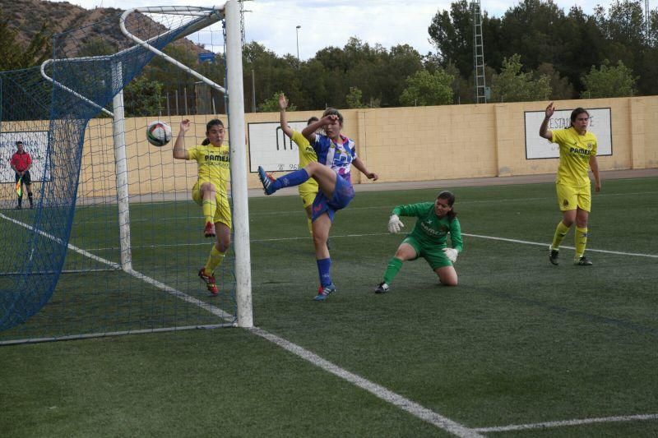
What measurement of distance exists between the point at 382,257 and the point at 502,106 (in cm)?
2604

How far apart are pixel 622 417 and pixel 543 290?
444cm

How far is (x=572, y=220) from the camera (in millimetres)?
11383

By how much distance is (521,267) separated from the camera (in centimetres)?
1114

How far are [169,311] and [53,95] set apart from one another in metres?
2.36

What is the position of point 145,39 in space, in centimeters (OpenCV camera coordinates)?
(-192, -187, 942)

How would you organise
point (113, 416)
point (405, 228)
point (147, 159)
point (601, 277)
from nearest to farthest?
1. point (113, 416)
2. point (601, 277)
3. point (405, 228)
4. point (147, 159)

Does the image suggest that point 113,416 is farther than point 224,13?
No

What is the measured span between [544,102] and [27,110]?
25.6 metres

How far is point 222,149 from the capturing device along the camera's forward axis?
10.5 metres

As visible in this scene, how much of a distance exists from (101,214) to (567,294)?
565 inches

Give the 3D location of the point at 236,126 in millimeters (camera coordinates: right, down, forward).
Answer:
(-784, -787, 7645)

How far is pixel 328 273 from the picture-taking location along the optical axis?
360 inches

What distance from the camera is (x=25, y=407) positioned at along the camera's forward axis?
17.6 feet

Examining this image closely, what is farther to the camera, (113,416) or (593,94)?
(593,94)

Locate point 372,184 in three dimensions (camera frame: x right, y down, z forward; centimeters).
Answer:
(173, -138, 3612)

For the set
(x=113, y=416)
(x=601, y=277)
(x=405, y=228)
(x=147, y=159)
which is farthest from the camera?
(x=147, y=159)

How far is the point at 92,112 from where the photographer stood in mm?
8695

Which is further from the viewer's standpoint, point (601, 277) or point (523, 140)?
point (523, 140)

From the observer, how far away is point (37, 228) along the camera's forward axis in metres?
8.25

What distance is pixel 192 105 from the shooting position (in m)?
9.75

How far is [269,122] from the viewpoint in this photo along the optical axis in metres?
34.9

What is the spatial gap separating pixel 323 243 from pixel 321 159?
139 centimetres
